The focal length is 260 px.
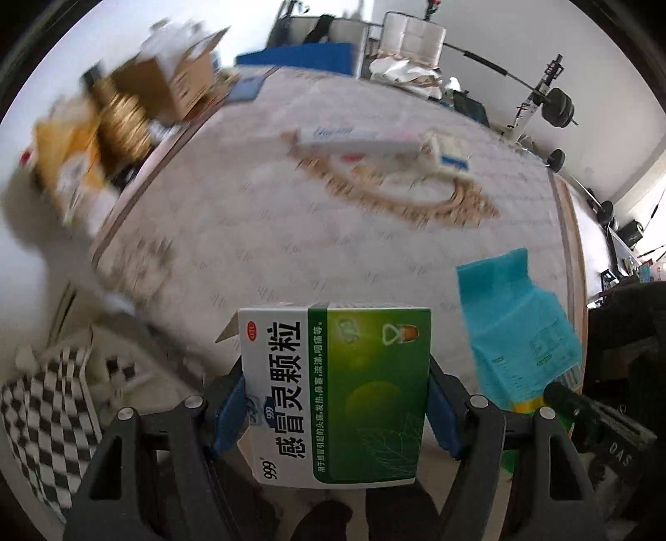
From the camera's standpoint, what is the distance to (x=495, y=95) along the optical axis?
1407mm

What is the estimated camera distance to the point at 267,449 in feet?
0.297

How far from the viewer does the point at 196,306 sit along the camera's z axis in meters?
0.301

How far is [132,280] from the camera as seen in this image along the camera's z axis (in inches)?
12.02

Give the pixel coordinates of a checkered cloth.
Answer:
(50, 403)

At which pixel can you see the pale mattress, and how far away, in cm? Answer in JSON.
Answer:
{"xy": [249, 232], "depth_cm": 34.2}

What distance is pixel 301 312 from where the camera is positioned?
0.093 m

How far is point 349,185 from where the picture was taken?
382mm

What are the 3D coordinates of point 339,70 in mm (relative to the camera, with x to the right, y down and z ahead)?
(18, -827, 749)

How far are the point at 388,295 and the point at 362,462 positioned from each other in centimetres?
24.7

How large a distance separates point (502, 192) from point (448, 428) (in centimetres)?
50.8

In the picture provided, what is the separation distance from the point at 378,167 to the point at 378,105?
8.73 inches

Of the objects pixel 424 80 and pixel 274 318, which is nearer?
pixel 274 318

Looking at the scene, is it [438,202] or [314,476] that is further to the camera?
[438,202]

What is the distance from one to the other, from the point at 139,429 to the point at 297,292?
263 mm

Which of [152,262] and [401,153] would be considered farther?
[401,153]

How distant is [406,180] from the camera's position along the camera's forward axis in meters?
0.396

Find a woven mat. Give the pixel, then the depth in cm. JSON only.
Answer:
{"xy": [399, 192], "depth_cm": 38.5}

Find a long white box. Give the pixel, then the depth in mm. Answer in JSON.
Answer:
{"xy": [357, 139], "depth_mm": 386}

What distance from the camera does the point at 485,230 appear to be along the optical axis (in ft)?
1.224

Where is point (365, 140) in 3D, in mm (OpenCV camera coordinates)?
(52, -243, 387)
